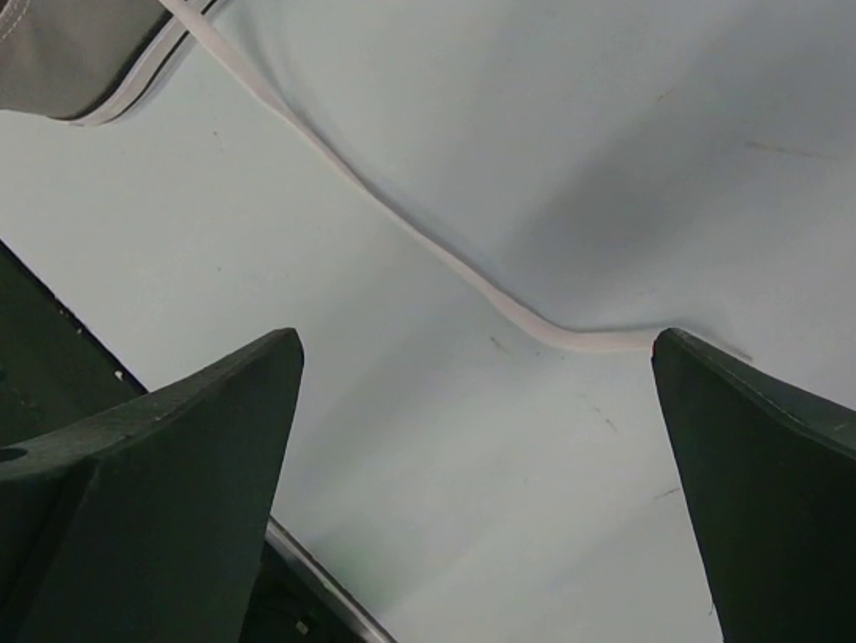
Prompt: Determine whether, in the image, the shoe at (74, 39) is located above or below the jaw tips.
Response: In the image, the shoe at (74, 39) is above the jaw tips.

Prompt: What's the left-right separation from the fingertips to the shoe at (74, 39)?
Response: The horizontal offset in the image from the tool tip to the shoe at (74, 39) is 16.2 cm to the left.

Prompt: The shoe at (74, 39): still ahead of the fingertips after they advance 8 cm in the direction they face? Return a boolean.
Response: true

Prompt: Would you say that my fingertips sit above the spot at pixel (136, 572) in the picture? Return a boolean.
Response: True.

